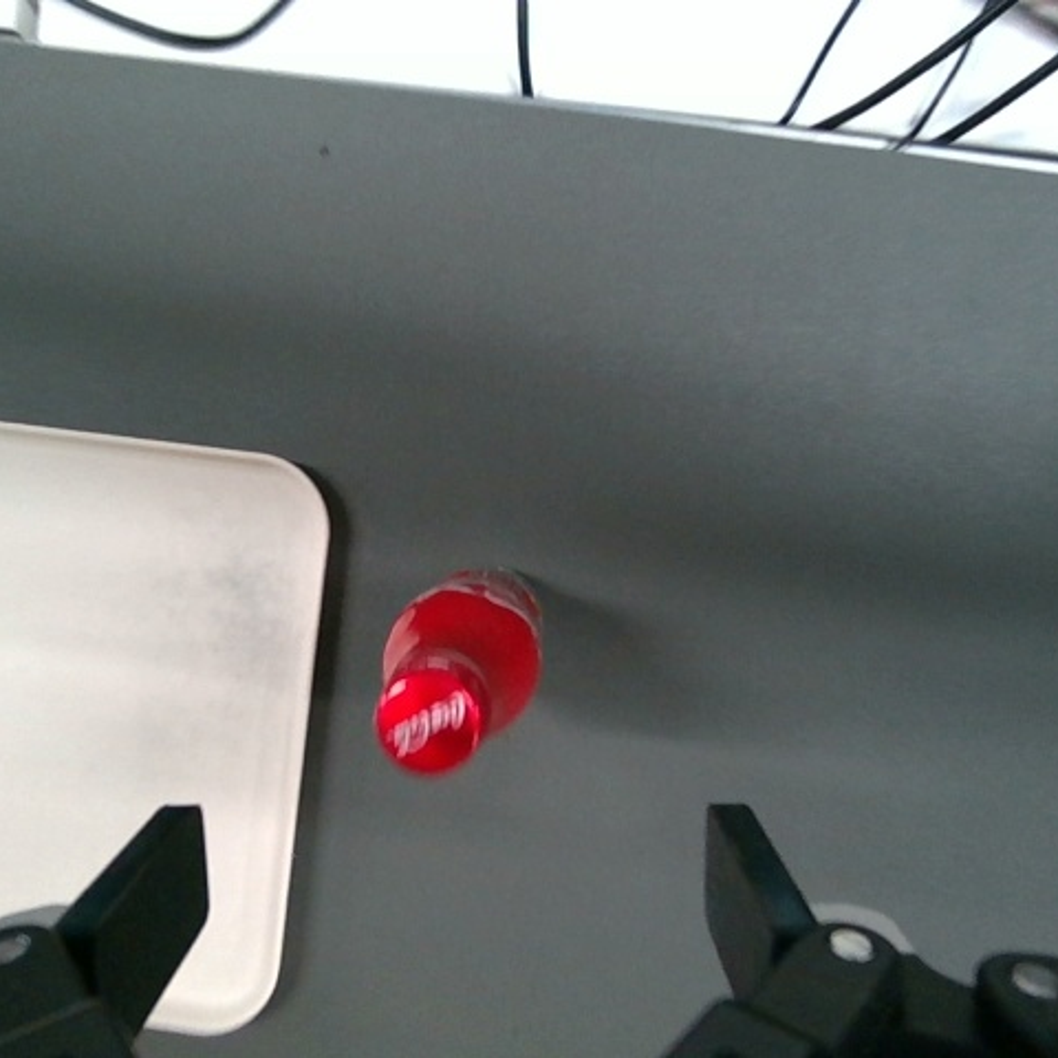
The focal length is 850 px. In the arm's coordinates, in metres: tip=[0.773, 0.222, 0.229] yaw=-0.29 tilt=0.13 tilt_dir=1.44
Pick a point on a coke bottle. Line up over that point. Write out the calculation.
Coke bottle: at (457, 671)
Going straight down, the gripper lands at: (465, 749)
Offset right in the image: about -0.002 m
Offset up in the image: about 0.017 m
Image right, in the arm's axes = (cos(yaw), sin(yaw)) = (cos(-0.29), sin(-0.29)) = (0.958, -0.286)
Image up, in the arm's axes = (-sin(yaw), cos(yaw)) = (0.286, 0.958)
Move = offset right * image right + offset up * image up = -0.002 * (0.958, -0.286) + 0.017 * (0.286, 0.958) = (0.003, 0.017) m
Goal = tip + move = (0.773, 0.222) + (0.003, 0.017) = (0.776, 0.239) m
Distance to move = sqrt(0.003^2 + 0.017^2) = 0.017 m
Already lined up (within 0.02 m)? 0.017 < 0.02, so yes
